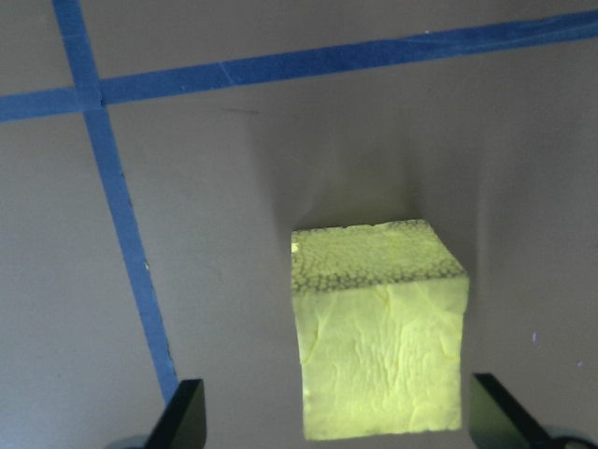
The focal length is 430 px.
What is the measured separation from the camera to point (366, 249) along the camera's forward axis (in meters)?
0.167

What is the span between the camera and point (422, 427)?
155 millimetres

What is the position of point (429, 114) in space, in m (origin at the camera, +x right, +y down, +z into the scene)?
(0.052, -0.045, 0.177)

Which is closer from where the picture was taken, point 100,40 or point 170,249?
point 100,40

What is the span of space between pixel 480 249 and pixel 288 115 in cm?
10.6

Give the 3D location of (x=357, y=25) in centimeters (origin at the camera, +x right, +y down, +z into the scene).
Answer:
(2.1, -7.6, 16.5)

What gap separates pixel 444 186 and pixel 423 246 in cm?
3.7

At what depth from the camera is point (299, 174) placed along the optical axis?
0.607 ft

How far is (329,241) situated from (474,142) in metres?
0.074

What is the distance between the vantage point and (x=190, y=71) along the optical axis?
171mm

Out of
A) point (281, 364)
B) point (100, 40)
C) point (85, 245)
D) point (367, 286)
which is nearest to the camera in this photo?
point (367, 286)

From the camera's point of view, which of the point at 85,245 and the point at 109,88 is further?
the point at 85,245

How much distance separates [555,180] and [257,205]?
130mm

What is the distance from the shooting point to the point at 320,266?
0.157 metres

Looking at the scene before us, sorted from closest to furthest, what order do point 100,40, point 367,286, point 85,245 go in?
point 367,286 → point 100,40 → point 85,245

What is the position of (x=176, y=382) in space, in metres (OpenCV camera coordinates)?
(-0.065, 0.081, 0.221)

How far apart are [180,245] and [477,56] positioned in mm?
147

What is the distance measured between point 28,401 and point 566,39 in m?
0.302

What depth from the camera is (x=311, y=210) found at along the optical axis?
191 mm

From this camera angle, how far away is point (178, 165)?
0.183 meters

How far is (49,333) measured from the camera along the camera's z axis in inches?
8.30

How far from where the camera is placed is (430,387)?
0.491 feet

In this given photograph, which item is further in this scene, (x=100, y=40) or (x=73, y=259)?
(x=73, y=259)
